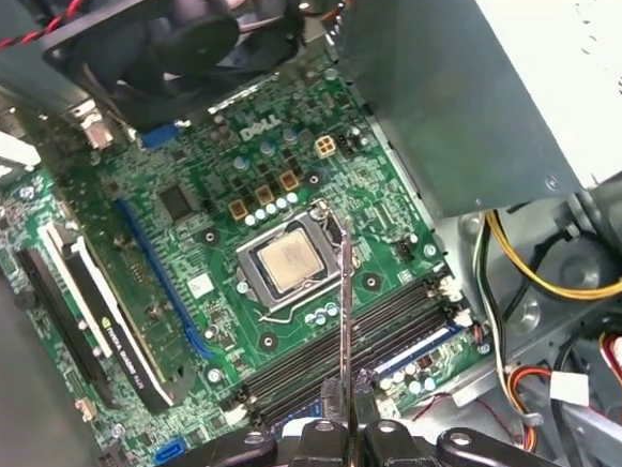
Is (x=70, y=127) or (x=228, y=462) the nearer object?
(x=228, y=462)

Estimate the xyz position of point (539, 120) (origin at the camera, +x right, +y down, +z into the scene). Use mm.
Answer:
(76, -38, 139)

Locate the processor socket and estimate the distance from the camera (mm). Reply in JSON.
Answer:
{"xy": [291, 265], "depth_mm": 265}

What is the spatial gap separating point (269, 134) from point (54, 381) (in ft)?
0.66

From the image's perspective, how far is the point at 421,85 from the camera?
0.665 ft

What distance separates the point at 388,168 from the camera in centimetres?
27.7

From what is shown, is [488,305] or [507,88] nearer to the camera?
[507,88]

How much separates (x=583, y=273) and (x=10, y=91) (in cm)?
35.2

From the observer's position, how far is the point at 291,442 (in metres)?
0.11

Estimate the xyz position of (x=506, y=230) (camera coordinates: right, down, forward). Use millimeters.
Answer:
(136, -2, 289)

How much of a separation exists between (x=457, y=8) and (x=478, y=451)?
0.460ft

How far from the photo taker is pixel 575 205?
0.29 metres

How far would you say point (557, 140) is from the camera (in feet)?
0.45

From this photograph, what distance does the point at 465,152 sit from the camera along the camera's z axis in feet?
0.65

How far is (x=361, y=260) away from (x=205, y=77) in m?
0.14

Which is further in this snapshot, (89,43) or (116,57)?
(116,57)

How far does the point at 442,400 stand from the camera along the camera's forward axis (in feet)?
0.93

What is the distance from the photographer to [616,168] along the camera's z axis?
0.442 feet
